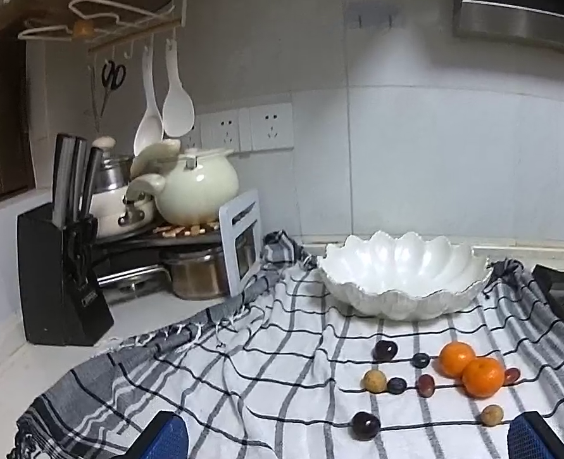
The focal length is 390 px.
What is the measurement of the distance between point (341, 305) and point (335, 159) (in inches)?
11.74

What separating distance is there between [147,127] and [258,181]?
25.3 cm

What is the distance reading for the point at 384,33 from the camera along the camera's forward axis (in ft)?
2.169

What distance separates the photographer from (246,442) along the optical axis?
1.122 ft

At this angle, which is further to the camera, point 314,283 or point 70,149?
point 314,283

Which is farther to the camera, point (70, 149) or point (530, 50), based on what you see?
point (530, 50)

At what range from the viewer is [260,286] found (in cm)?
67.0

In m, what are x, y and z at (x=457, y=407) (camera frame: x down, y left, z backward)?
(0.185, -0.183, -0.349)

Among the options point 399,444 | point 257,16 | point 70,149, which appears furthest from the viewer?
point 257,16

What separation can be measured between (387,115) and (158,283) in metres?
0.575

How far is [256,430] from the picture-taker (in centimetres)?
35.6

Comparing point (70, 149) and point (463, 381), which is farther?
point (70, 149)

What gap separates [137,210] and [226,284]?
0.745 ft

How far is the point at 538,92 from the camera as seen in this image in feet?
1.996

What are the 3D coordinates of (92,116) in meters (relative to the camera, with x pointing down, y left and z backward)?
(-0.260, 0.419, -0.759)

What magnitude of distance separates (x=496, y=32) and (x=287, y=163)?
0.469m

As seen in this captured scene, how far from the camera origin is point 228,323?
0.590 meters

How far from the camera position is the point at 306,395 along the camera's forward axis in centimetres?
40.7

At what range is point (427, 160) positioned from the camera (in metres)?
0.706

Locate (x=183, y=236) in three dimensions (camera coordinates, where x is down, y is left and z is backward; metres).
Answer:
(0.008, 0.166, -0.644)

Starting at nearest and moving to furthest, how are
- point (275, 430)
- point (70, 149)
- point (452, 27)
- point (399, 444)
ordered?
point (399, 444) → point (275, 430) → point (70, 149) → point (452, 27)

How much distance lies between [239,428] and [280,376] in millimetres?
99

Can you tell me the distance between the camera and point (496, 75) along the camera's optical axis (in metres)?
0.625
